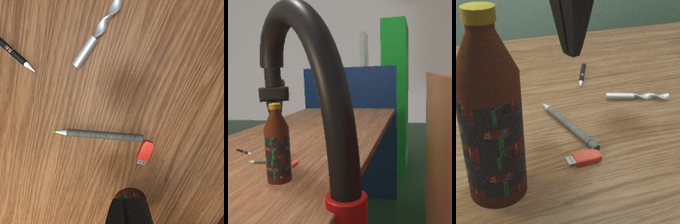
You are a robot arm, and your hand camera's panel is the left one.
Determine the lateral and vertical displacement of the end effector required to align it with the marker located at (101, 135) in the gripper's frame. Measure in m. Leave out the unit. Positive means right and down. (-0.027, -0.018)
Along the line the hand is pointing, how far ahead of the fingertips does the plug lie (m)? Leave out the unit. 0.113
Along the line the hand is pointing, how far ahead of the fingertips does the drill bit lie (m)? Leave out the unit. 0.117
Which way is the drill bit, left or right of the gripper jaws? left
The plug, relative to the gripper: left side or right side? right
